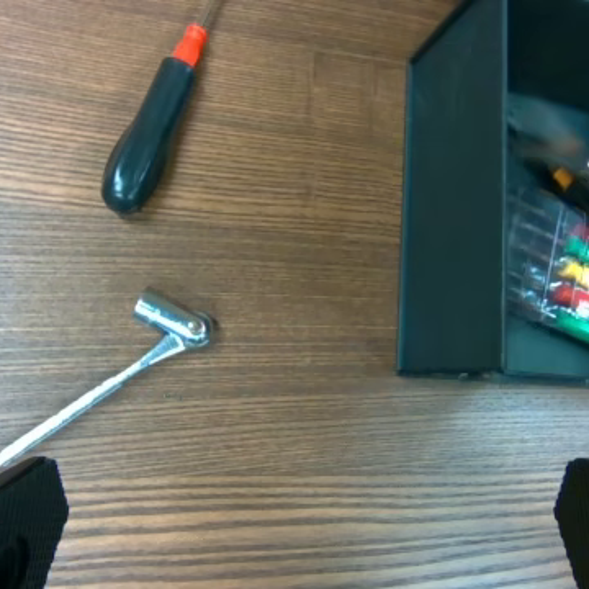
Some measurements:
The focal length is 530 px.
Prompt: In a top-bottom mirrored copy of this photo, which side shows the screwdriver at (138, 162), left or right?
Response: left

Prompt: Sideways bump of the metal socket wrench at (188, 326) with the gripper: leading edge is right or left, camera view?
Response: left

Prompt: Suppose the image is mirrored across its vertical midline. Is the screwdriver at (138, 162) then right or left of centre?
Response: right

